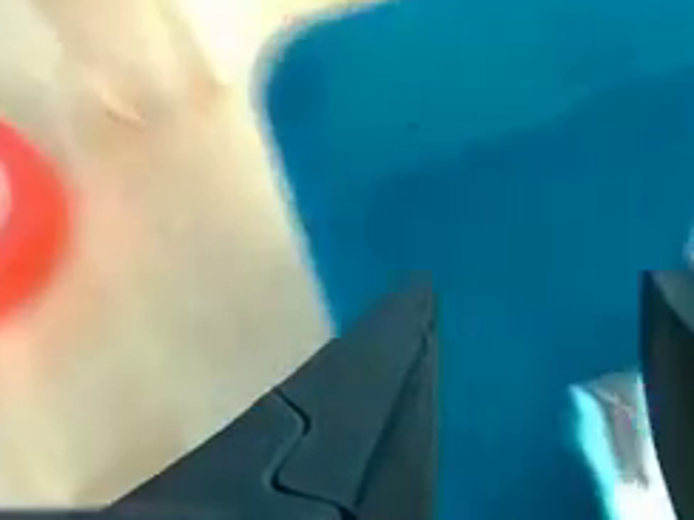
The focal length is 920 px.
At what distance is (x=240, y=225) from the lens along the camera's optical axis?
273 mm

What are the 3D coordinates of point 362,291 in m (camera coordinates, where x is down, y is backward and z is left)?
(0.008, -0.258, -0.005)

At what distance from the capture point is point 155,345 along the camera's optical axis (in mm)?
267

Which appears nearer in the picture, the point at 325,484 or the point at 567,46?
the point at 325,484

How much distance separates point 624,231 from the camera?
0.251 meters

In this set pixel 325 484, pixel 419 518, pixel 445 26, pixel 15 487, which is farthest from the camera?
pixel 15 487

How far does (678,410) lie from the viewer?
100 millimetres

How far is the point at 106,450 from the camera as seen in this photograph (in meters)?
0.260

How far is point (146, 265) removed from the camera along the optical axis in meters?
0.274

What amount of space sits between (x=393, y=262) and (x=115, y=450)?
3.46 inches

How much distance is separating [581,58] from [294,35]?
0.086 m

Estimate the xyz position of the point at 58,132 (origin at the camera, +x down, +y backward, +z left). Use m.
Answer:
(-0.040, -0.293, 0.086)

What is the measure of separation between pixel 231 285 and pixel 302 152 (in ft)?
0.186

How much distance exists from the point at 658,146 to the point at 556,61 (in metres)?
0.040

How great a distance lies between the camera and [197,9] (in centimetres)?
29.8

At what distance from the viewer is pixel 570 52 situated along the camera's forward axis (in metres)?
0.245

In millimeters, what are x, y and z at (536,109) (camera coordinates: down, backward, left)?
(-44, -264, -55)

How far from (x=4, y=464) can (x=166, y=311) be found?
0.056m

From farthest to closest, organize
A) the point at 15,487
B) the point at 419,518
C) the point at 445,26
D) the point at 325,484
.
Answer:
1. the point at 15,487
2. the point at 445,26
3. the point at 419,518
4. the point at 325,484

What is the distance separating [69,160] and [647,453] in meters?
0.185

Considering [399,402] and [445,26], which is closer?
[399,402]

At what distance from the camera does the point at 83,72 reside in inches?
11.72
